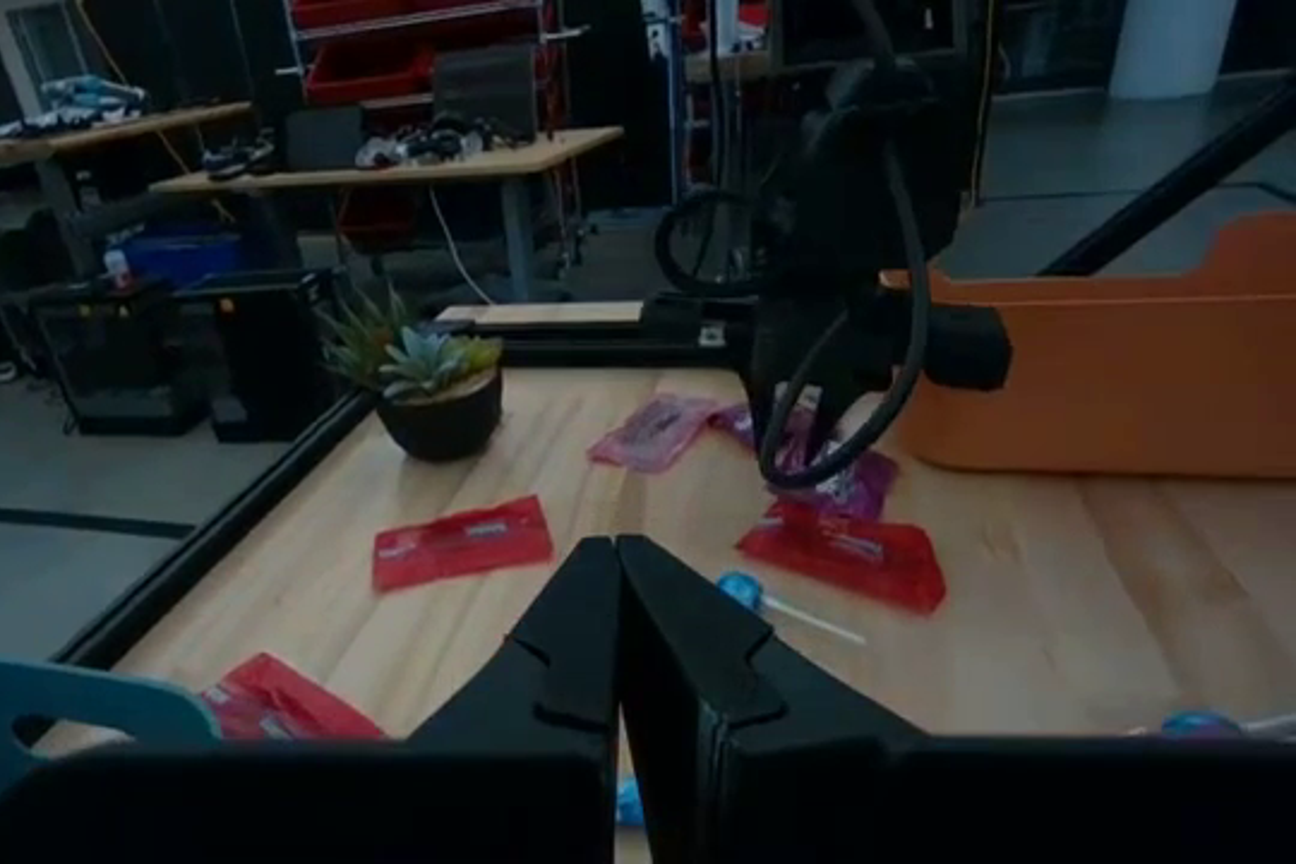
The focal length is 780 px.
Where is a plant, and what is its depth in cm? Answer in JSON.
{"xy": [440, 358], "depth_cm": 54.9}
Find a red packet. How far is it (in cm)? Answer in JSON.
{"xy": [476, 541], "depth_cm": 49.1}
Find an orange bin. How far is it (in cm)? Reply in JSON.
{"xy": [1148, 392], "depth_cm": 43.2}
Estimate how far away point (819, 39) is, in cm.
32.9
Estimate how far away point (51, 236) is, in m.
3.432
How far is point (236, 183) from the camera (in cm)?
295.1
